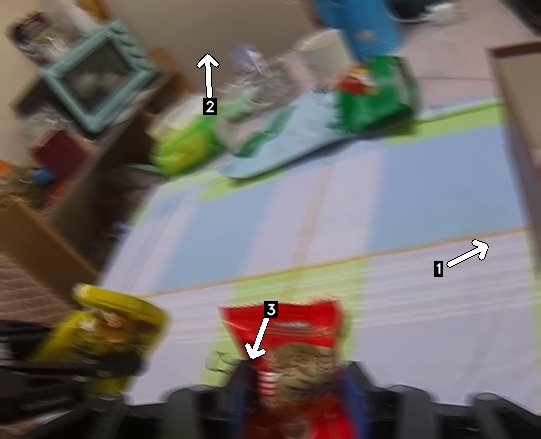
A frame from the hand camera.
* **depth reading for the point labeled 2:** 149.6 cm
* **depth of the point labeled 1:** 30.0 cm
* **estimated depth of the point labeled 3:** 13.4 cm
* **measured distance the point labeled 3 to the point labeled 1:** 24.9 cm
